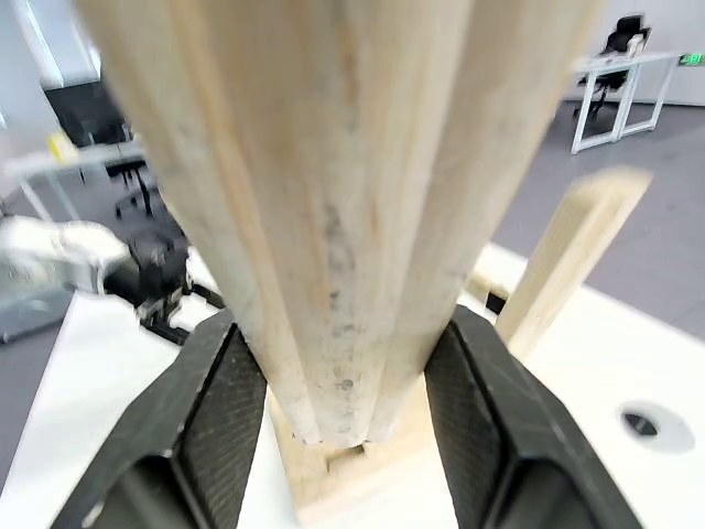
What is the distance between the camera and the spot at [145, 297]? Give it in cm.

34.5

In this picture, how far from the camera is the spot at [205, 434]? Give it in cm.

5.9

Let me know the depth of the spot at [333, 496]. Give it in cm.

25.0

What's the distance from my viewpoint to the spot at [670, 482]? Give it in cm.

25.1

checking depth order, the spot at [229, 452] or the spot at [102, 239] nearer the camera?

spot at [229, 452]

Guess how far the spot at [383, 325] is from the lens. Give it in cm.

6.5

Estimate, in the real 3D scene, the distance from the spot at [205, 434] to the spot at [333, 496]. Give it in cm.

23.3

